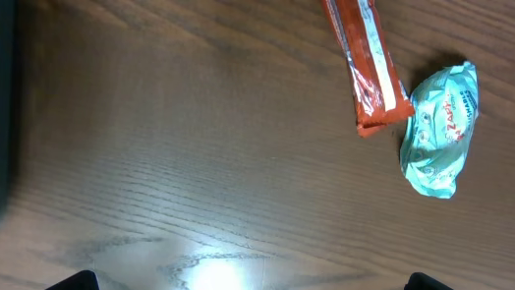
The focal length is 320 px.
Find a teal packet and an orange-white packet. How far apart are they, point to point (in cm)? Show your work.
Teal packet: pixel (439, 131), depth: about 27.5 cm
Orange-white packet: pixel (382, 102), depth: about 27.3 cm
Difference across the image: about 5.6 cm
Depth difference = 27.5 - 27.3 = 0.2 cm
Distance = sqrt(difference across the image^2 + depth difference^2) = sqrt(5.6^2 + 0.2^2) = 5.6 cm
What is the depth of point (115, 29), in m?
0.270
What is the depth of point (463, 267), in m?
0.348
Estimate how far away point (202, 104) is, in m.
0.289
